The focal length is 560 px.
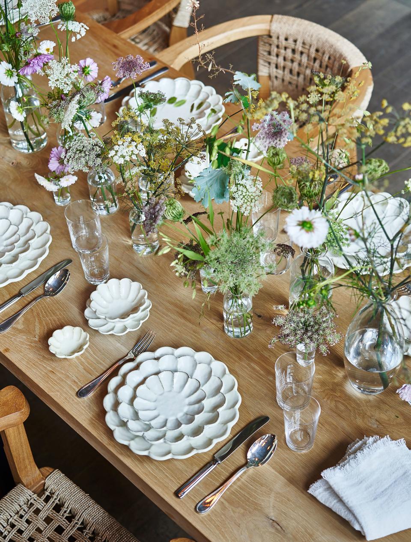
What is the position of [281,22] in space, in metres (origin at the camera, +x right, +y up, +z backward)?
(0.28, 0.93, -2.11)

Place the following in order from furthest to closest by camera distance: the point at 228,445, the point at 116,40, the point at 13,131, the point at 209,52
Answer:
the point at 209,52 > the point at 116,40 > the point at 13,131 > the point at 228,445

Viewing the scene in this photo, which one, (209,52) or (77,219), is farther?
(209,52)

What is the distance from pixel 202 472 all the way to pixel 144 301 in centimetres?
44

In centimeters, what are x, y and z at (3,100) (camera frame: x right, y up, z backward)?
(-60, 51, -169)

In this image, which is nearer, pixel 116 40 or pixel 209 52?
pixel 116 40

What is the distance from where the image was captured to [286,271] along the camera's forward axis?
1398 mm

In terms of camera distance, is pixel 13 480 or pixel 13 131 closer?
pixel 13 480

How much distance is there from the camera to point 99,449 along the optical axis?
114cm

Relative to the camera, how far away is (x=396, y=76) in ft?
11.6

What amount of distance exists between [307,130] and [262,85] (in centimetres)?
124

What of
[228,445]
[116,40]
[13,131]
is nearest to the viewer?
[228,445]

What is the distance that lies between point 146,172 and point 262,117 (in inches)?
15.8

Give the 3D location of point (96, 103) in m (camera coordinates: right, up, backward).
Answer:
(-0.28, 0.43, -1.44)

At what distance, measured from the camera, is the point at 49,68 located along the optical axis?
1.88 meters

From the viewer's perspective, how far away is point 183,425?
1109 millimetres

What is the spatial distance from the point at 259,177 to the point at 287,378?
648mm

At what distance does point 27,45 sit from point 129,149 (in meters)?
0.57

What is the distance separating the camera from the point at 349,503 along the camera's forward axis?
3.22 feet

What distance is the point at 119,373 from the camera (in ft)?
3.92

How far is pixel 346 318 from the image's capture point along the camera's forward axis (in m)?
1.29

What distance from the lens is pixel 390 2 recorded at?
4.11 meters

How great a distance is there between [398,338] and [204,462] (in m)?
0.44
